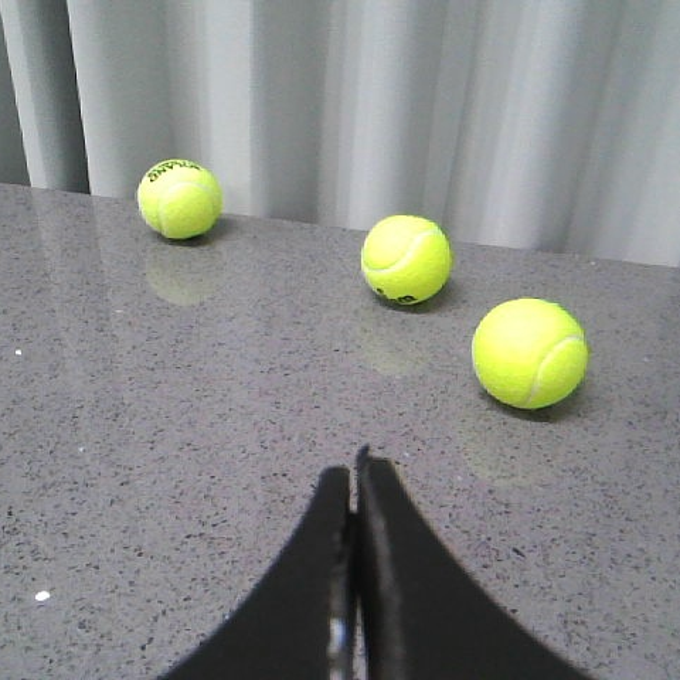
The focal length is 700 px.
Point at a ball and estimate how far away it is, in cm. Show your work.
Position in the image: (530, 350)
Edge pixels: (488, 313), (568, 393)
Span in pixels = √((568 − 488)² + (393 − 313)²) = 113 px
True span ≈ 6.5 cm
Depth = focal length × true span / span in pixels = 700 × 6.5 / 113 = 40.3 cm
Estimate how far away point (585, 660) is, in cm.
28.6
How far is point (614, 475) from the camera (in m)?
0.381
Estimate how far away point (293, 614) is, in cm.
7.2
